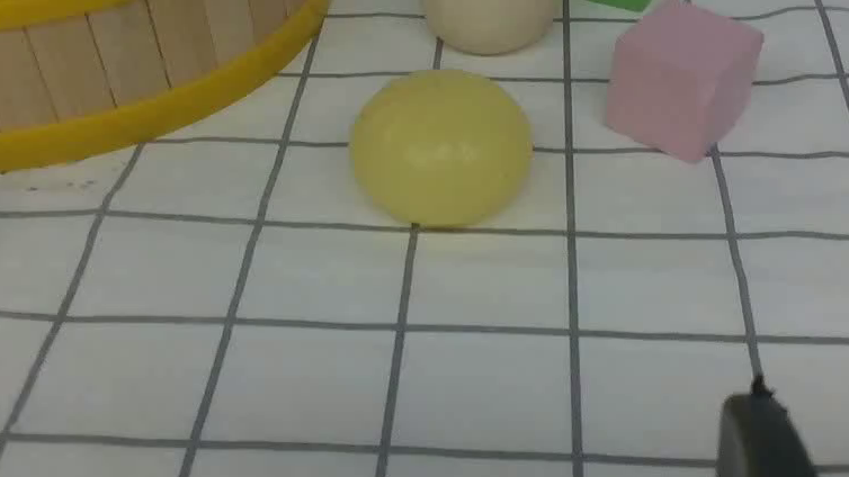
Measure the width of the yellow bun near [441, 149] from the image.
A) 1.1 in
B) 2.1 in

B) 2.1 in

